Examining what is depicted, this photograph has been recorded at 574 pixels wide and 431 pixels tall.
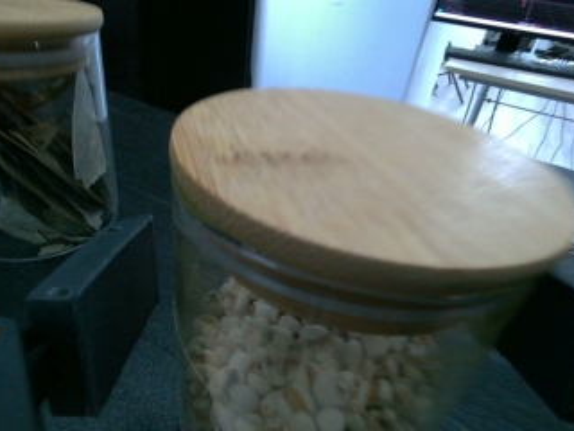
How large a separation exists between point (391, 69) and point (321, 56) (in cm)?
30.1

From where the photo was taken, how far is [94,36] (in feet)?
0.433

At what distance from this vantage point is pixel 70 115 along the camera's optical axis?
0.432ft

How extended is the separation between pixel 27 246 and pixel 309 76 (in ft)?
5.677

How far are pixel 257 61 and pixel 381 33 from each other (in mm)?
575

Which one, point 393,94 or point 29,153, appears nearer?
point 29,153

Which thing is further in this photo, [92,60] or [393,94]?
[393,94]

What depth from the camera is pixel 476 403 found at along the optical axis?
12.4cm

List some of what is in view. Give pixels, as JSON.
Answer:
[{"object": "round wooden lid", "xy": [361, 180]}]

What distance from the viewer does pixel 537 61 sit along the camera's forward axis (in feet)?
4.691

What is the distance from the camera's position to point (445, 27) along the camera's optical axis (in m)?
1.649

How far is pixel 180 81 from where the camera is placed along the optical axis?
5.044 ft

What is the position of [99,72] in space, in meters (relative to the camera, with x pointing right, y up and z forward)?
(-0.070, 0.053, 0.142)

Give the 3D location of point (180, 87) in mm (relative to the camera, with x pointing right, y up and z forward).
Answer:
(-429, 516, 1548)

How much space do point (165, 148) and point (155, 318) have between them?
145 millimetres

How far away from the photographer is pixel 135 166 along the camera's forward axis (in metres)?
0.220

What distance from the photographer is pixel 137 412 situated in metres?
0.105

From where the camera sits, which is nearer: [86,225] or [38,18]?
[38,18]
